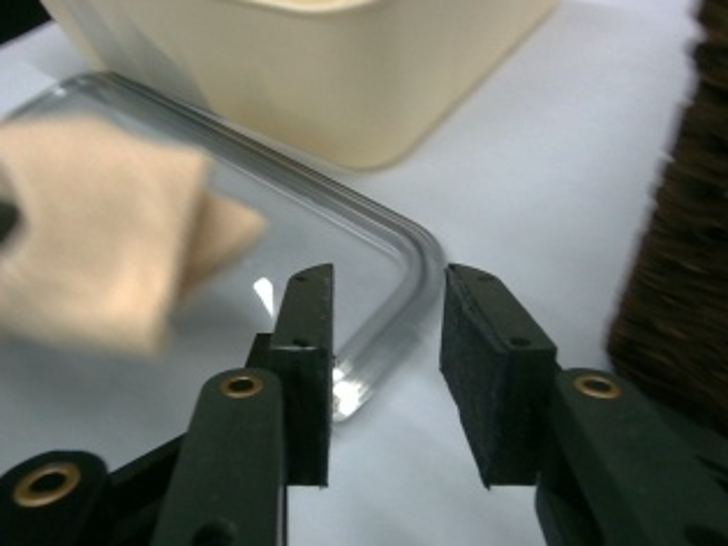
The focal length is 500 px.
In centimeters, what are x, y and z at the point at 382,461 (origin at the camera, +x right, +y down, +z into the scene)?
(0.5, 5.4, 14.4)

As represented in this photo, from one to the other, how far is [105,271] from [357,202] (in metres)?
0.12

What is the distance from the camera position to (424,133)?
8.95 inches

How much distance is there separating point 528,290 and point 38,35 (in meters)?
0.44

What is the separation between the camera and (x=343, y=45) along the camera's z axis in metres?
0.17

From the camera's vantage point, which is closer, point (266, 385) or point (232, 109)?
point (266, 385)

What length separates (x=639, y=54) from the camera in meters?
0.25

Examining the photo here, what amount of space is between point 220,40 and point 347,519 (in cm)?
18.8

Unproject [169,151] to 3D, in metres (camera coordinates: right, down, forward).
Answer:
(-0.047, -0.030, 0.120)

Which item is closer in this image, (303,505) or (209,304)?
(303,505)

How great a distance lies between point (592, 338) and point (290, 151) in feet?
0.51

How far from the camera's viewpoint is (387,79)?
0.618ft

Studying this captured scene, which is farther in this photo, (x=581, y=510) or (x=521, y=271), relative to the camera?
(x=521, y=271)

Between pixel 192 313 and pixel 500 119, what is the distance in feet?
0.52

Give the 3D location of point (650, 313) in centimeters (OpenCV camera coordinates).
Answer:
(6.9, 1.0, 12.2)

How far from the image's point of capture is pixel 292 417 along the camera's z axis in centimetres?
7.7

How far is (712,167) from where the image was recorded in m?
0.09

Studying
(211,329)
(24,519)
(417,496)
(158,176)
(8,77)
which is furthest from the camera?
(8,77)

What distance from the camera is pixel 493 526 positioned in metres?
0.13

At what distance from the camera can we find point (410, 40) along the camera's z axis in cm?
18.3

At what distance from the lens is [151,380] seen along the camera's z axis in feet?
0.57

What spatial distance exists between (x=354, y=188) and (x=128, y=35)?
0.512 feet

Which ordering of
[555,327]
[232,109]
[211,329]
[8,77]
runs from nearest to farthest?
[555,327] < [211,329] < [232,109] < [8,77]
